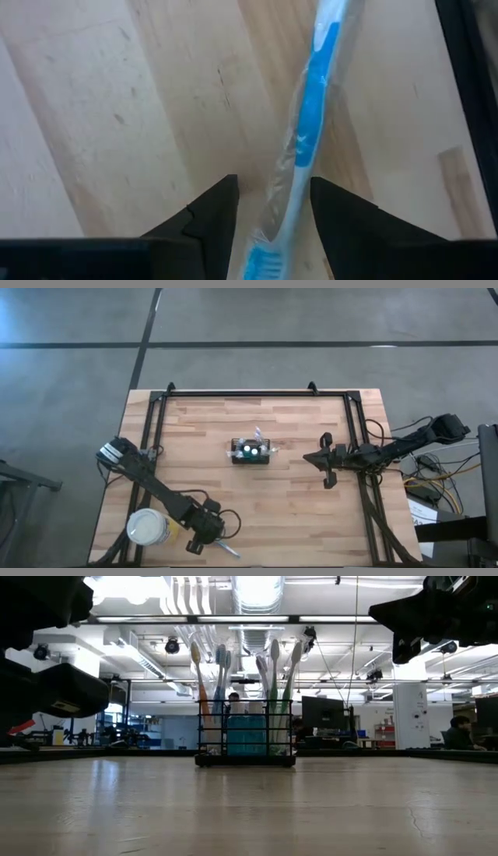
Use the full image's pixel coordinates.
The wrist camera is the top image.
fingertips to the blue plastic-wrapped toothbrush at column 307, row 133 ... 0.03 m
